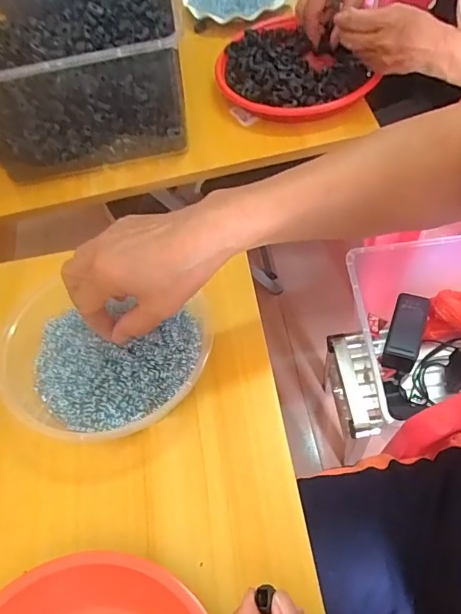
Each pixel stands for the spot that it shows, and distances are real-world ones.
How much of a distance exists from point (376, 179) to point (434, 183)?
44 millimetres

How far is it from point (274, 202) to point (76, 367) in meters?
0.22

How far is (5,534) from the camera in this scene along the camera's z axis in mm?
340

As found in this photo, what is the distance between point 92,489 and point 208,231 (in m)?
0.23

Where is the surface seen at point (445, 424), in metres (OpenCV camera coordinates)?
(0.208, 0.114, 0.410)

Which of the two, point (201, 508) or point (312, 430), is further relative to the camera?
point (312, 430)

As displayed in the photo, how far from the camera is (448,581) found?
32.7 centimetres

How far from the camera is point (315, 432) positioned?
0.88 meters

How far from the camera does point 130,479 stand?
1.159 feet

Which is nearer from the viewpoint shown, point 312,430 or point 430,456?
point 430,456

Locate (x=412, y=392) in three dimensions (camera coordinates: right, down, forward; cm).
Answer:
(30.1, 14.4, 71.2)

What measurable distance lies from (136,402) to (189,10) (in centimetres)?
72.9

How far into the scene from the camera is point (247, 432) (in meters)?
0.37

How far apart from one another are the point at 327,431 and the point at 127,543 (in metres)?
0.63

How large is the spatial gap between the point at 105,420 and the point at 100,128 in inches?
18.82

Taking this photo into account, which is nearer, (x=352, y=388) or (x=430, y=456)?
(x=430, y=456)

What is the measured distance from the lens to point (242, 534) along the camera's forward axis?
0.32 metres

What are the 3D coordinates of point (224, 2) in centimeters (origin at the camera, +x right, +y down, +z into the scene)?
(-0.7, -49.6, 84.1)

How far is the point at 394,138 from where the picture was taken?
34.6 centimetres

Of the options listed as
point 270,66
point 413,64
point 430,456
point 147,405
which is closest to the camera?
point 147,405

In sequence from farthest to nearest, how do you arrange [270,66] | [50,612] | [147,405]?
[270,66], [147,405], [50,612]

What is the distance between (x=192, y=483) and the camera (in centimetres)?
34.8

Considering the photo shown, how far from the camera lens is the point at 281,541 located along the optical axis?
1.043ft
